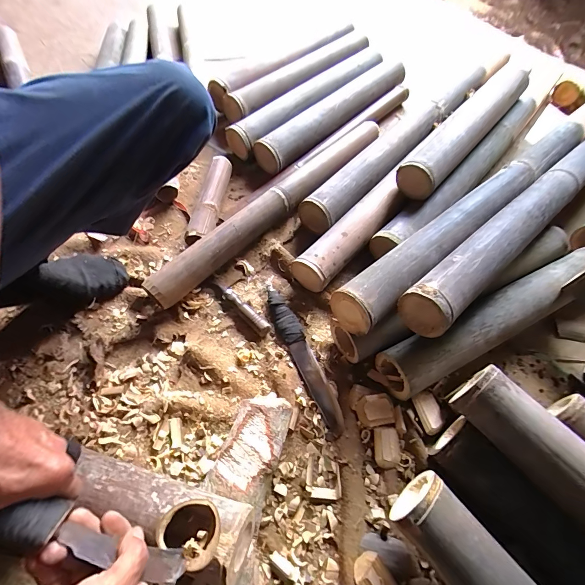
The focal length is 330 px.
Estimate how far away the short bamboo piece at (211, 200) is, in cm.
69.4
